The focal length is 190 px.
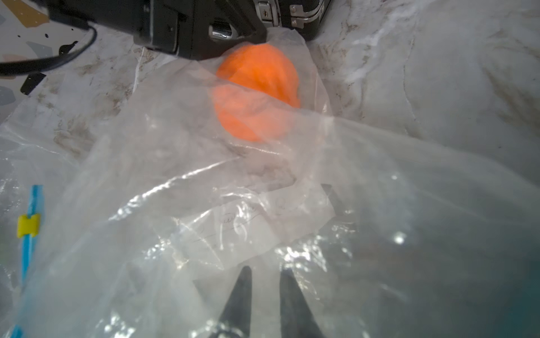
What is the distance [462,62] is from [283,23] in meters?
0.17

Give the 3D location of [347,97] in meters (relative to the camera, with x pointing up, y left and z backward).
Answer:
(0.066, -0.083, -0.192)

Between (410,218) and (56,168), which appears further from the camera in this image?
(56,168)

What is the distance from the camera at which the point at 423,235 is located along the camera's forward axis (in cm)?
14.5

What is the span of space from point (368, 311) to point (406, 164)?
0.11 meters

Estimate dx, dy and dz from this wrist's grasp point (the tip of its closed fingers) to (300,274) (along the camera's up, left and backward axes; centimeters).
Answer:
(-3.3, -2.8, -6.3)

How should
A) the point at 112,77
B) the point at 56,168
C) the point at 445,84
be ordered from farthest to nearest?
the point at 112,77 > the point at 56,168 > the point at 445,84

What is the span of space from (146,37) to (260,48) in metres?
0.08

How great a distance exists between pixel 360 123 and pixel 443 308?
0.467 ft

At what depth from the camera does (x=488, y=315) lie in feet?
0.41

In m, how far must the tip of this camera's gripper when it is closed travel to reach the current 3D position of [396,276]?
0.11

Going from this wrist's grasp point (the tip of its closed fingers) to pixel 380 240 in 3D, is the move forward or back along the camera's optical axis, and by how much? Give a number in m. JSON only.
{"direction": "forward", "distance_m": 0.056}

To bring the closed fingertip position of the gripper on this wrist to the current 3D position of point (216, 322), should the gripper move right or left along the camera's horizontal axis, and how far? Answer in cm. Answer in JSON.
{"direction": "left", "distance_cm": 4.4}

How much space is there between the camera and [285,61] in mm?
169

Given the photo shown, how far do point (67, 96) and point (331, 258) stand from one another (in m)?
0.47

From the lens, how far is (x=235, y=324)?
2.41 inches

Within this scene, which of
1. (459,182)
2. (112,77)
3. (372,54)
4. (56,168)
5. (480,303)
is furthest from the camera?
(112,77)

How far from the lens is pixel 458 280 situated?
0.13 metres

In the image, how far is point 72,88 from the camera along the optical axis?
0.33 metres

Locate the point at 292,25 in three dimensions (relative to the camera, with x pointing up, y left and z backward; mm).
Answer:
(145, -29, -206)

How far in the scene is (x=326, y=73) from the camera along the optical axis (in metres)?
0.21

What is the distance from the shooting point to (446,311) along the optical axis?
13.0 cm

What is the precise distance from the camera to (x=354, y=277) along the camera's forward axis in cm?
14.8

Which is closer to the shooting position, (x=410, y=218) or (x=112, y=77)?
(x=410, y=218)

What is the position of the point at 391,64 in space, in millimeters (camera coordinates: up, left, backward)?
(96, -127, -190)

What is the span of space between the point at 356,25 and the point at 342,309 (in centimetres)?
26.5

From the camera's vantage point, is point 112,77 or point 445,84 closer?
point 445,84
